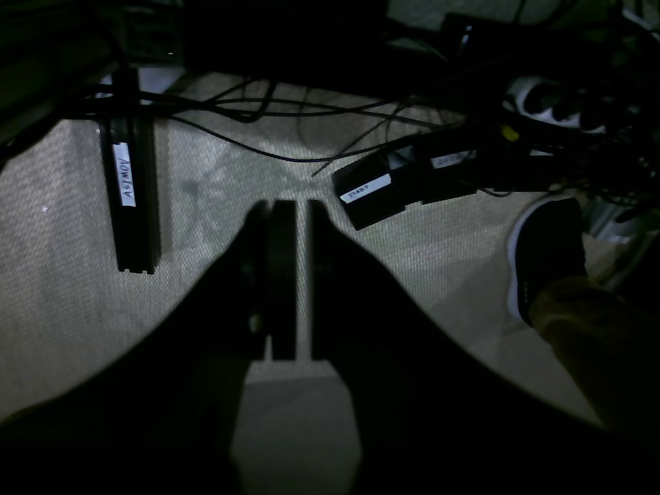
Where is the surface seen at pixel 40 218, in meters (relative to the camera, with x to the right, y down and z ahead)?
(-0.397, -0.039, 0.499)

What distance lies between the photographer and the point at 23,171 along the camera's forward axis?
46.2 cm

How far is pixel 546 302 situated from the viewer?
0.65 metres

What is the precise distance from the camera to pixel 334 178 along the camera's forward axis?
0.53m

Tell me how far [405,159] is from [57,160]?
0.45 metres

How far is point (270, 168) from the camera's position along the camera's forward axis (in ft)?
1.68

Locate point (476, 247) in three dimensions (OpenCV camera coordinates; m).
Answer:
(0.240, -0.001, 0.629)

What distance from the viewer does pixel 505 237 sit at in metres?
0.63

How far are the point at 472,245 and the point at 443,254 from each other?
49 mm

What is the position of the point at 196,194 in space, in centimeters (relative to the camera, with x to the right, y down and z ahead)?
(-18.5, -7.3, 51.5)

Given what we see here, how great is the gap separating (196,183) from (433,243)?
372 mm

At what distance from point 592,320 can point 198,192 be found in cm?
60.7

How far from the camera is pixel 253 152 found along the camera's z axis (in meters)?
0.50

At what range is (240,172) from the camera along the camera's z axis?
509 mm

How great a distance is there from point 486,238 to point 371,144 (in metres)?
0.26

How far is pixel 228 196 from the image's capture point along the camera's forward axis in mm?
524

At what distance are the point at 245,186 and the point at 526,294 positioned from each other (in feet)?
1.70

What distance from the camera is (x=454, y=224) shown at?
598 millimetres
